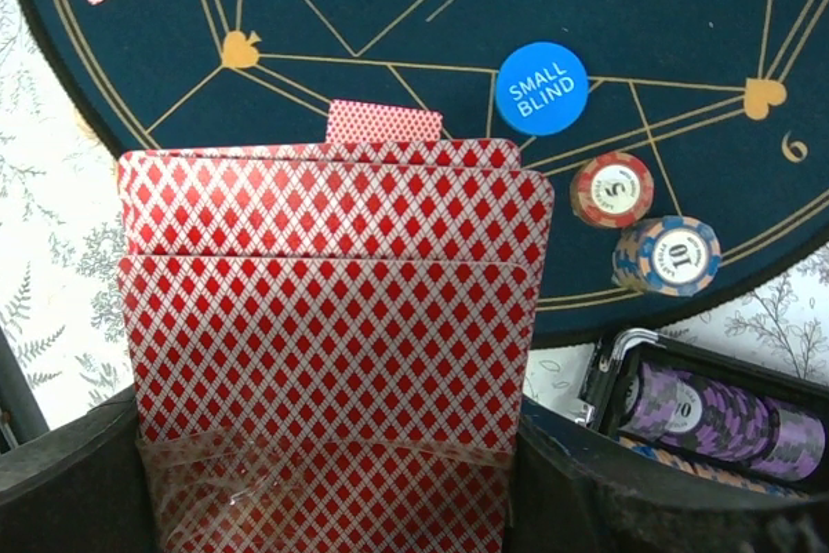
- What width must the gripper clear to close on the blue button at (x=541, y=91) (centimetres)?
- Maybe 4.9 centimetres.
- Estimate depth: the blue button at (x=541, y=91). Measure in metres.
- The blue button at (x=541, y=91) sits about 0.326 metres away.
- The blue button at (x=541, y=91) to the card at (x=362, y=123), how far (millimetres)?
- They're about 100 millimetres apart.
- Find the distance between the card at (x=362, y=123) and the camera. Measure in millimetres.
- Roughly 335 millimetres.
